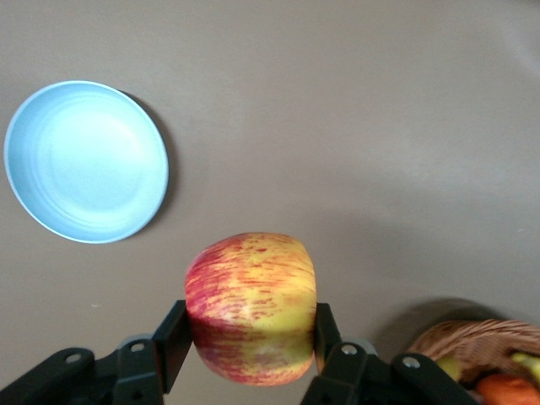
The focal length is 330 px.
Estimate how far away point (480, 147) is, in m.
0.418
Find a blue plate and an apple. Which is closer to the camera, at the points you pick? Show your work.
Blue plate: pixel (85, 155), depth ≈ 41.0 cm
Apple: pixel (251, 293), depth ≈ 12.6 cm
Depths: 12.6 < 41.0
Closer: apple
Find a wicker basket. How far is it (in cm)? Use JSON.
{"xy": [483, 346], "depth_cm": 42.9}
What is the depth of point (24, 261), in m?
0.444
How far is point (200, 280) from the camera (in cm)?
13.5
